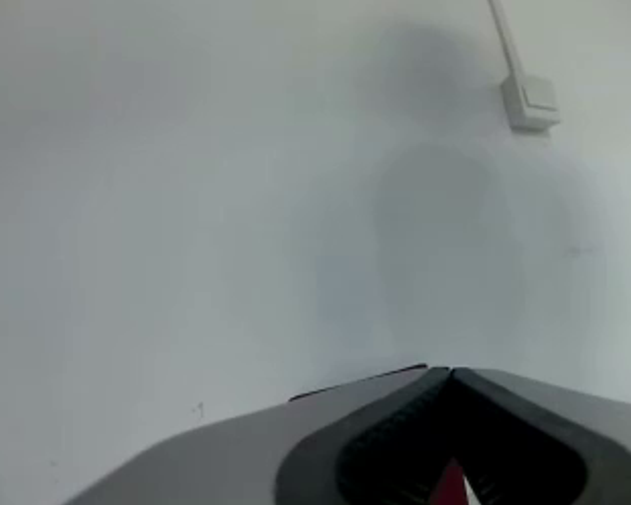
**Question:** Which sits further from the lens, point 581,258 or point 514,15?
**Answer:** Point 514,15

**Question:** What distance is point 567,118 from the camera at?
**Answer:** 39.3 centimetres

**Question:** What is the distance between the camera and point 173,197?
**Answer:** 37.0 centimetres

